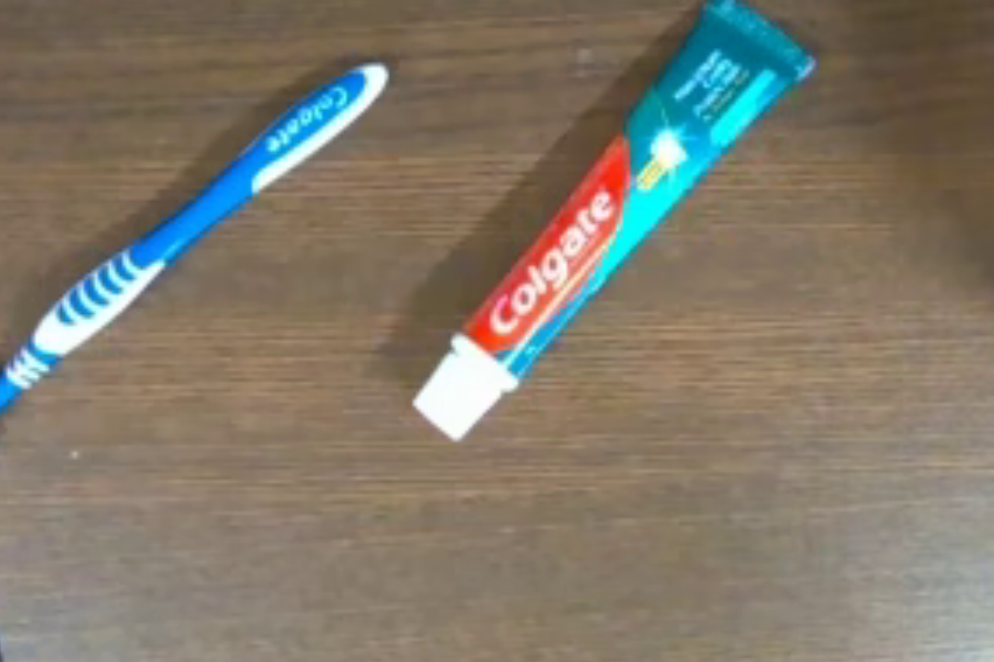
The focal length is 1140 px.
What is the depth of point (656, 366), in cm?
32.1
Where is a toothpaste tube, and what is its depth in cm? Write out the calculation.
Location: (733, 68)
Edges: (417, 403), (770, 24)
Size in the image = √((770 − 417)² + (403 − 24)²) = 518 px
Physical size ≈ 14.4 cm
Depth = focal length × physical size ÷ size in the image = 1140 × 14.4 ÷ 518 = 31.7 cm
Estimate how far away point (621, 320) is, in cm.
32.1
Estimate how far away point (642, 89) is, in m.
0.325
